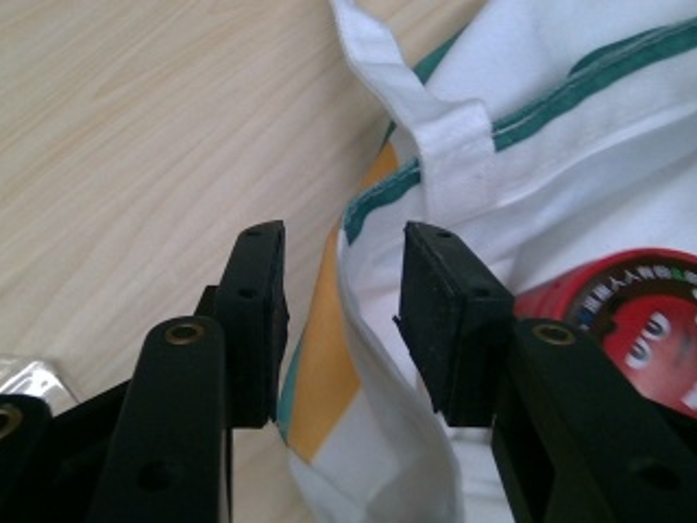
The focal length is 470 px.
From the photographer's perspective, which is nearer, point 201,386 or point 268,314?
point 201,386

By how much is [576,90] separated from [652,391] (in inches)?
3.63

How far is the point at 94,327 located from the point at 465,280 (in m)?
0.17

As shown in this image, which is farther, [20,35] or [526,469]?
[20,35]

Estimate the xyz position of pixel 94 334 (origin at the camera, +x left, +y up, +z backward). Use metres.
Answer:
(0.109, -0.031, -0.195)

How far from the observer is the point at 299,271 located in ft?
0.68

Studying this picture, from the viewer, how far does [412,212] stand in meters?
0.15

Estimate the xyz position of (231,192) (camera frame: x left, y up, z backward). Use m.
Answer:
(0.054, 0.031, -0.213)

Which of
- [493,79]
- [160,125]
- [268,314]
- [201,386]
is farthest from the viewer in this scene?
[160,125]

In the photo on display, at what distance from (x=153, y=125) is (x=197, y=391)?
0.635 feet

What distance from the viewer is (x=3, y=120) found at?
217mm

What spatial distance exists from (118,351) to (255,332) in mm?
142

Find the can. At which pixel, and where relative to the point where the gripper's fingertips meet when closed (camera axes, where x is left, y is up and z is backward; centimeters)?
(680, 327), offset (-8.4, -1.5, -1.6)

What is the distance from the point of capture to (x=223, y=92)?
0.740ft

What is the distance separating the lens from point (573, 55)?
20.8cm

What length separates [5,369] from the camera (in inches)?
7.47

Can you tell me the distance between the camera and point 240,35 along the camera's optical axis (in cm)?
23.4

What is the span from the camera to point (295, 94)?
22.7cm
